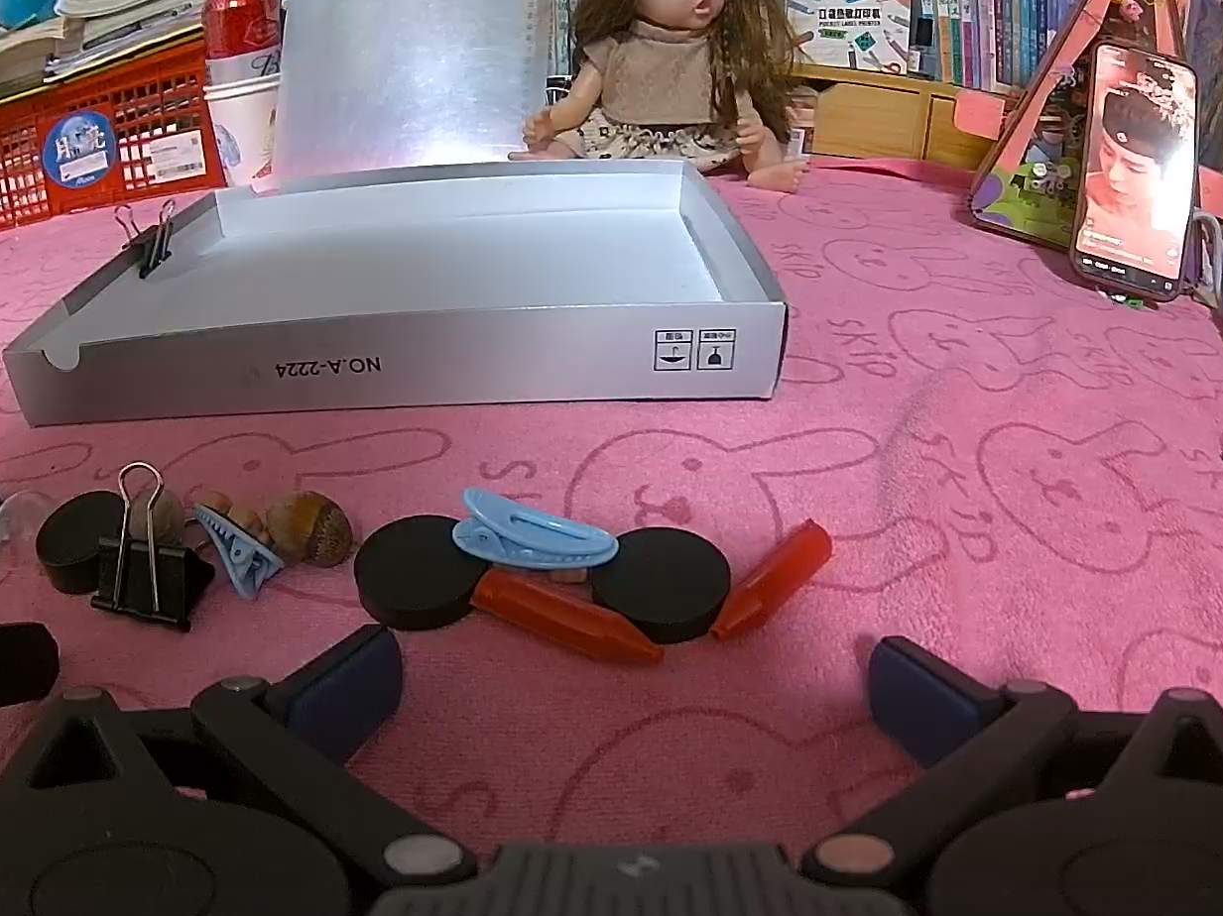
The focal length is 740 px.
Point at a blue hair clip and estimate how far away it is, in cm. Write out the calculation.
Position in the image: (509, 533)
Endpoints: (466, 518), (601, 564)
Span in the image = sqrt((601 - 466)^2 + (564 - 518)^2) = 143 px
Real span: about 3.5 cm
Distance = focal length * real span / span in the image = 740 * 3.5 / 143 = 18.1 cm
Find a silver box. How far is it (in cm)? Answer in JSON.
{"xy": [548, 279], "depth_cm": 33.1}
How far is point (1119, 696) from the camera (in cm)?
14.7
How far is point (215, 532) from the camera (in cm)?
16.6
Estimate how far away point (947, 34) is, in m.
0.555
